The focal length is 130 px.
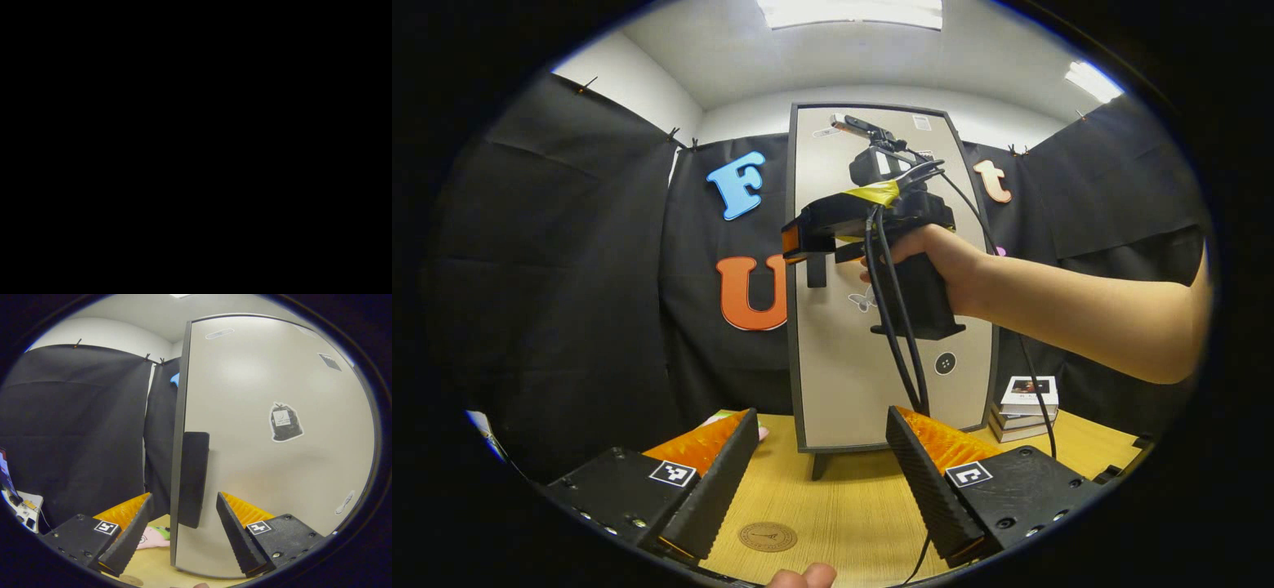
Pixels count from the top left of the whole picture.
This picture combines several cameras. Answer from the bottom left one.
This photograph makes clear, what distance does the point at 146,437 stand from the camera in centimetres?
98.4

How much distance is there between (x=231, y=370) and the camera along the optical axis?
16.2 cm

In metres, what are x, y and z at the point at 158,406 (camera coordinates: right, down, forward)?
(-0.287, -0.309, 0.954)

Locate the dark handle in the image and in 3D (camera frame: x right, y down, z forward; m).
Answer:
(192, 478), at (-0.003, 0.048, 0.141)

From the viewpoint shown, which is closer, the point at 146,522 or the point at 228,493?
the point at 146,522

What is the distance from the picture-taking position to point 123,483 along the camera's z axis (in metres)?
0.769

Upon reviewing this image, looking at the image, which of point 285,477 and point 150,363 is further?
point 150,363

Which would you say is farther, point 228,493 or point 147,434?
point 147,434

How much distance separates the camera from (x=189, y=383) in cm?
19.6

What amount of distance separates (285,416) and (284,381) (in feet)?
0.189

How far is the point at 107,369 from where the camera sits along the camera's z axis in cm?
69.7

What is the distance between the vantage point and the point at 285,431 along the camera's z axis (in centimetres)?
12.8

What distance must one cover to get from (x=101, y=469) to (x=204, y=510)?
0.764m

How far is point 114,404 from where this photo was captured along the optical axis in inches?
27.92

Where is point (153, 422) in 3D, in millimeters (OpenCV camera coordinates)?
(-334, -167, 966)

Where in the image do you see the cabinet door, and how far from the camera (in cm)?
(268, 458), 13.7 cm

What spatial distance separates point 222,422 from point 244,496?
112 mm

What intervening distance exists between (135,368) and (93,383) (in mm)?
367

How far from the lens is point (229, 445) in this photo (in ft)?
0.525
